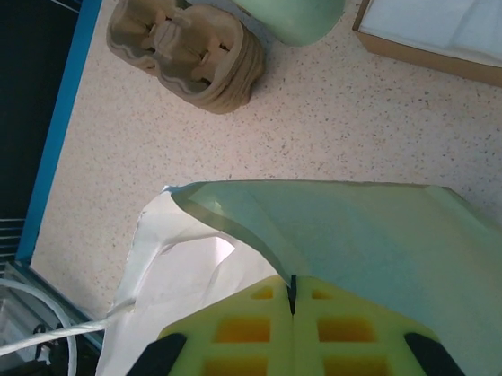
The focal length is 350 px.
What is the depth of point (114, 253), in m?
0.553
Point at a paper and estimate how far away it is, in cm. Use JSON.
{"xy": [460, 1], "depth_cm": 30.9}
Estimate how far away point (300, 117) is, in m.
0.422
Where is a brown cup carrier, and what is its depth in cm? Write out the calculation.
Location: (200, 52)
Edges: (165, 86), (206, 5)
Size in pixels = √((206 − 165)² + (86 − 5)²) = 91 px
True size ≈ 10.1 cm
Depth = focal length × true size ÷ size in pixels = 350 × 10.1 ÷ 91 = 38.8 cm
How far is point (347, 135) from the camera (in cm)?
39.3
